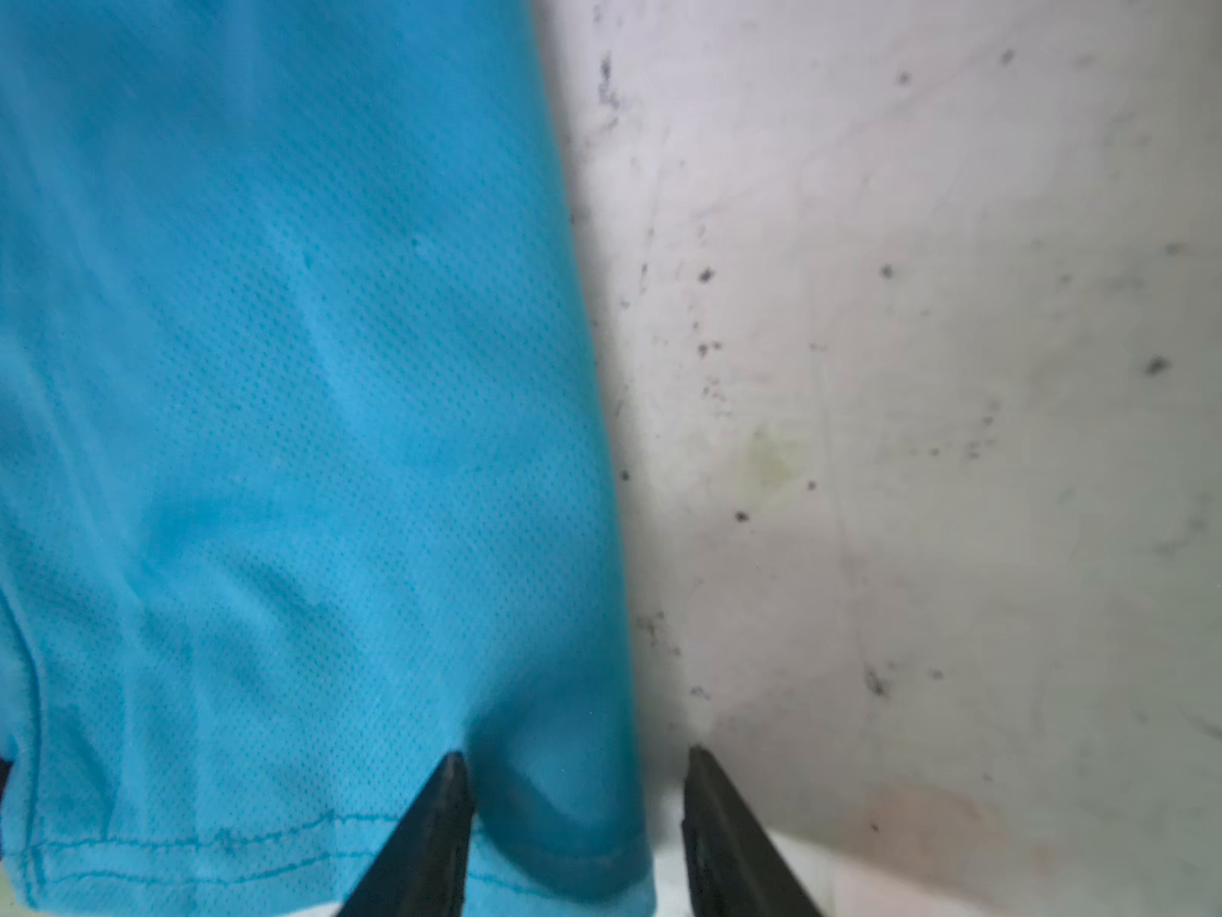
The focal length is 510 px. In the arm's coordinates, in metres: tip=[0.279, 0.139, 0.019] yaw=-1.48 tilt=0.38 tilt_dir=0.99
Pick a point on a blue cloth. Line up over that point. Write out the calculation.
Blue cloth: at (226, 351)
Spot straight below the gripper: (580, 772)
Error right in the image ≈ -0.060 m
Error up in the image ≈ 0.071 m
Image right, in the arm's axes = (cos(yaw), sin(yaw)) = (cos(-1.48), sin(-1.48)) = (0.091, -0.996)
Image up, in the arm's axes = (-sin(yaw), cos(yaw)) = (0.996, 0.091)
Move = error right × image right + error up × image up = -0.060 × (0.091, -0.996) + 0.071 × (0.996, 0.091) = (0.065, 0.066) m
Goal = tip + move = (0.279, 0.139) + (0.065, 0.066) = (0.344, 0.205) m
Distance to move = √(0.065² + 0.066²) = 0.093 m
Lined up before moving (within 0.02 m)? 0.093 ≥ 0.02, so no
